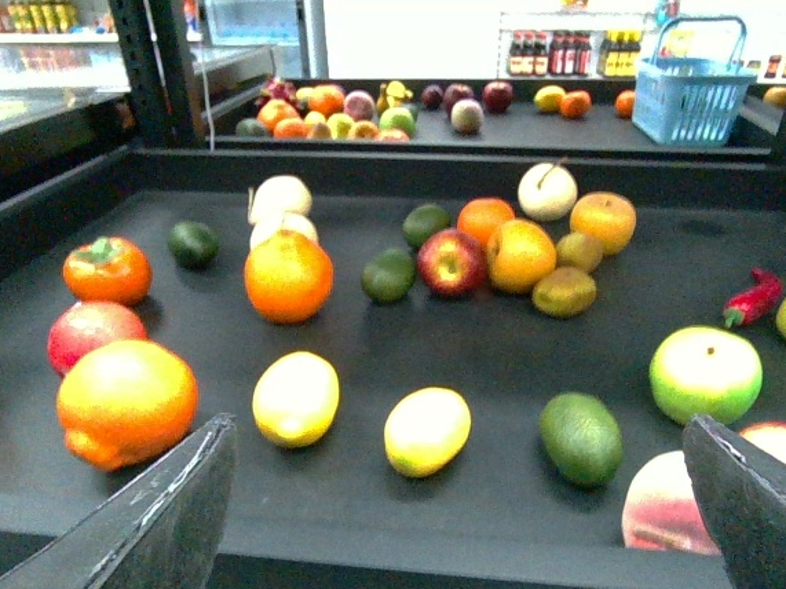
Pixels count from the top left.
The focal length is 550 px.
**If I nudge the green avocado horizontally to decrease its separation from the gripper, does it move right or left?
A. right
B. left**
B

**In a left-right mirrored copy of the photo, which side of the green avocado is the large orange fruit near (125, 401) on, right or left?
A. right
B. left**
A

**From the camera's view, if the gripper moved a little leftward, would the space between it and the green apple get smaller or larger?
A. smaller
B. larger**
B

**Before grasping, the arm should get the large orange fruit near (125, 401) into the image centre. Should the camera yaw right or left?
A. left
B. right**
A

